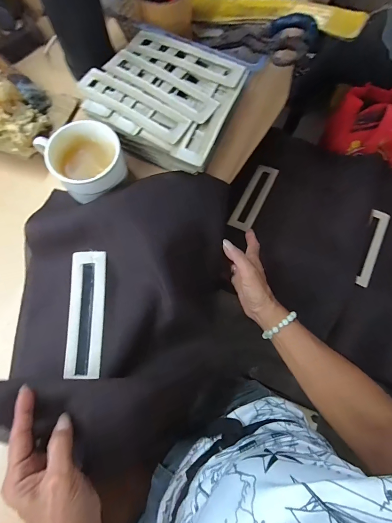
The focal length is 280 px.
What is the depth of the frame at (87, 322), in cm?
33.5
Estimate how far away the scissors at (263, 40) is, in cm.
38.8
